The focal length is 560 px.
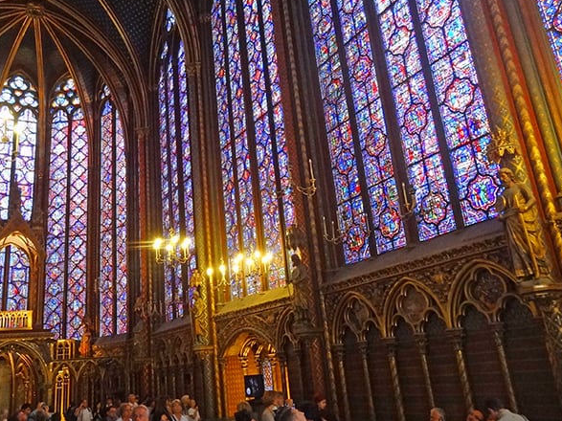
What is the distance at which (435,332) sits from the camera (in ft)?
30.8

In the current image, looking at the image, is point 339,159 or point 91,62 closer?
point 339,159

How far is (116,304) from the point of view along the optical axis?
72.4ft

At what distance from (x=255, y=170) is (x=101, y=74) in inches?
473

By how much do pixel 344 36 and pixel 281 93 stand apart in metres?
2.00

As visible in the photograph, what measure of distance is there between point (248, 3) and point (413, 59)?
7278mm

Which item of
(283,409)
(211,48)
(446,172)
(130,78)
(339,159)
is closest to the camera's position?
(283,409)

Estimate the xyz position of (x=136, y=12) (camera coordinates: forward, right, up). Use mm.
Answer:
(21335, -5617, 7687)

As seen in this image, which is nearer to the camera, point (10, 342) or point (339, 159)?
point (339, 159)

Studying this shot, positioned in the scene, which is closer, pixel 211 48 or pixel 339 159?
pixel 339 159

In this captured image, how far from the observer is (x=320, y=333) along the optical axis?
1146 cm

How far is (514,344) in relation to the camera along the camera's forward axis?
8.24 metres

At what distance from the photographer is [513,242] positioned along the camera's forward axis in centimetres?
762

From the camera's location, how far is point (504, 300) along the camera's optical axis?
8.28 meters

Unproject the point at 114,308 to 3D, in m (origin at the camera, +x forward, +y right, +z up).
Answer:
(22.04, -6.58, -3.87)

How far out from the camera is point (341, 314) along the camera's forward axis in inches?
439

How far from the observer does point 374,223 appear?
10.9 meters

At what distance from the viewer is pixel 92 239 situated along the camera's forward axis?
2348cm

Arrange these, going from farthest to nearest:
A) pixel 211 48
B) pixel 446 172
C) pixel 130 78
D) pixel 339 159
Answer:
pixel 130 78
pixel 211 48
pixel 339 159
pixel 446 172

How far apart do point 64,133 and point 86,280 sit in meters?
7.08

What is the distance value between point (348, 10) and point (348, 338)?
22.5ft

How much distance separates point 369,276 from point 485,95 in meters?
3.79

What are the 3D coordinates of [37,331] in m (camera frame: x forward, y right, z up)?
(20.05, -8.79, -4.38)
